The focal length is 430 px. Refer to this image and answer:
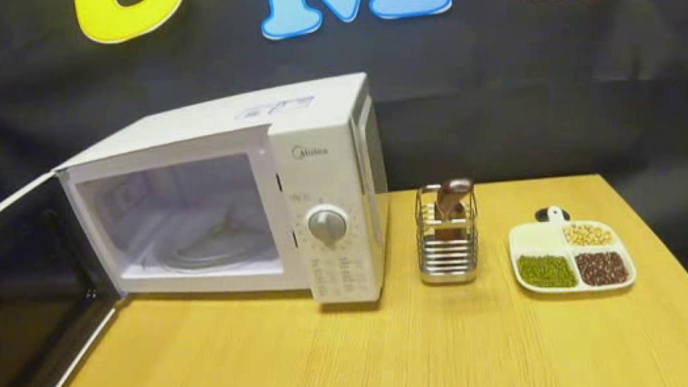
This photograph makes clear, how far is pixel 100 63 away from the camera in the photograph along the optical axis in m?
0.748

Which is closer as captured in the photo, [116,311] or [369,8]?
[116,311]

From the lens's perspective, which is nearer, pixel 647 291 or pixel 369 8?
pixel 647 291

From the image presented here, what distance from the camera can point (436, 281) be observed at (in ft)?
1.580

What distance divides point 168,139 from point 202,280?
0.208 meters

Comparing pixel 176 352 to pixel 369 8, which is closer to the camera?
pixel 176 352

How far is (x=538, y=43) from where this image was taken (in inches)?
25.91

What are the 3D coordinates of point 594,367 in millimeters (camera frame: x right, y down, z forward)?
(238, 176, 310)

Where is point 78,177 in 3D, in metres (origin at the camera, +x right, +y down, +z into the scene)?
(-0.337, -0.031, 0.459)

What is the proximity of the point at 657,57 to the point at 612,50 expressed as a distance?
4.07 inches

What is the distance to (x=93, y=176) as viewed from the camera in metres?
0.456

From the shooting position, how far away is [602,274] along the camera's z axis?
42.0cm

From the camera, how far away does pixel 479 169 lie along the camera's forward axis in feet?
2.468

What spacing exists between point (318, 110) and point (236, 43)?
394mm

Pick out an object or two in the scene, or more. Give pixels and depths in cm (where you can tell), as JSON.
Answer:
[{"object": "rack", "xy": [447, 234], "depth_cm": 46.7}, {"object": "oven", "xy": [251, 197]}]

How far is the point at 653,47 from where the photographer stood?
60.0cm

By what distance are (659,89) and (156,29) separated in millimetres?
986

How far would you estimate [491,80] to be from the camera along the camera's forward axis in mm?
698
